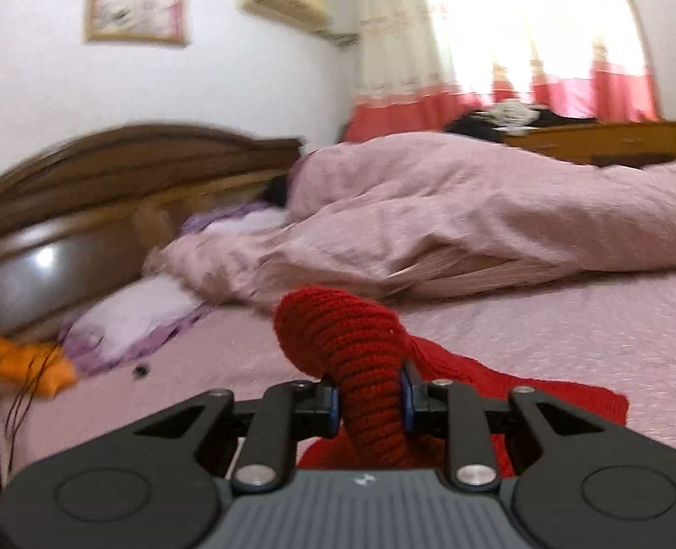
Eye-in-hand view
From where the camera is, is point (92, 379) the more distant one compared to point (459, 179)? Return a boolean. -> false
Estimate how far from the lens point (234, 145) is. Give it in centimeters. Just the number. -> 180.2
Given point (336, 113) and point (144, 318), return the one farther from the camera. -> point (336, 113)
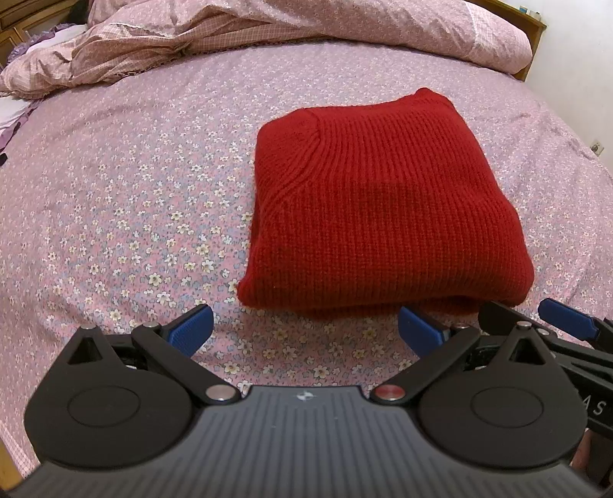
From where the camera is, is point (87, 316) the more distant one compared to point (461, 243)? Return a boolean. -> true
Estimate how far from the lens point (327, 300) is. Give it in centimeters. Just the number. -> 16.0
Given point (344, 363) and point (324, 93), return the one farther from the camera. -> point (324, 93)
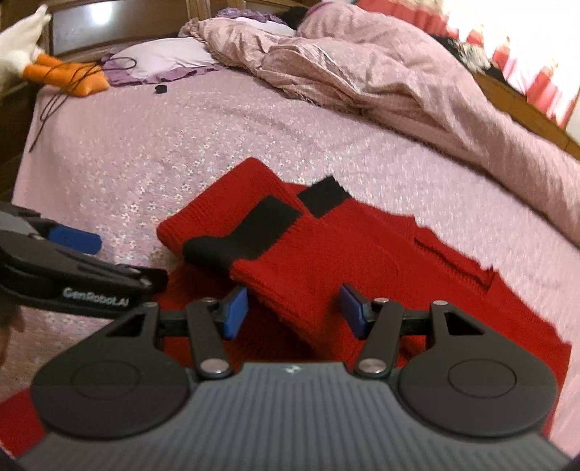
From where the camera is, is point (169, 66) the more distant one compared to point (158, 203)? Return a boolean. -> true
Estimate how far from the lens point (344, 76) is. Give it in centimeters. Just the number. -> 60.1
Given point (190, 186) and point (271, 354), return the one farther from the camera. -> point (190, 186)
